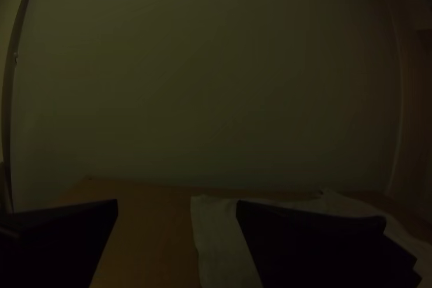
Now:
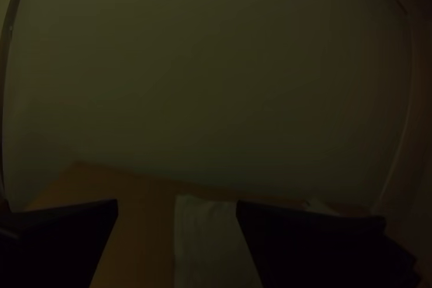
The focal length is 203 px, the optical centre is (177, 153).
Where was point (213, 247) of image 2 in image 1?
[235, 237]
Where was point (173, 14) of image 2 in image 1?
[168, 27]
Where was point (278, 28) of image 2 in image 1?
[266, 29]
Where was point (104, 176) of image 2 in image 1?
[115, 185]
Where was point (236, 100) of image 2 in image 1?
[236, 100]
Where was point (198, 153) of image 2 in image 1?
[207, 156]
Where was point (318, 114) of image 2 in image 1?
[316, 104]
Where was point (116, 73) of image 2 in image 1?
[121, 86]
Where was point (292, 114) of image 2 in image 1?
[292, 108]
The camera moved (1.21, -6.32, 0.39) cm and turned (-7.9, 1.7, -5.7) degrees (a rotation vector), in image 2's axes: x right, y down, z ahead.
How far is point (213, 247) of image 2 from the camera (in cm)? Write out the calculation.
Same point in image 1: (235, 237)
Lens distortion: too large to triangulate
Depth by eye ≈ 33.8 cm
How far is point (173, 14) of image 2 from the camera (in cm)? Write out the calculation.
Same point in image 1: (168, 27)
Lens distortion: too large to triangulate
Depth by eye ≈ 43.6 cm
